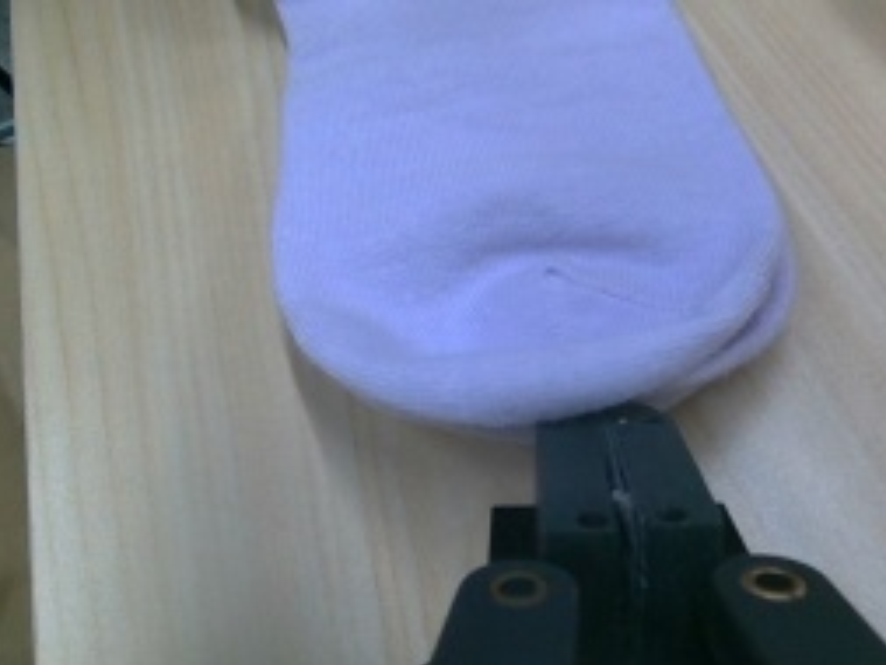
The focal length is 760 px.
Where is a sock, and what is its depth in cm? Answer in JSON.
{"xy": [534, 246], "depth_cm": 11.7}
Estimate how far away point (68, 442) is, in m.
0.13
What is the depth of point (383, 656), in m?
0.11
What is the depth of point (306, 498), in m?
0.12
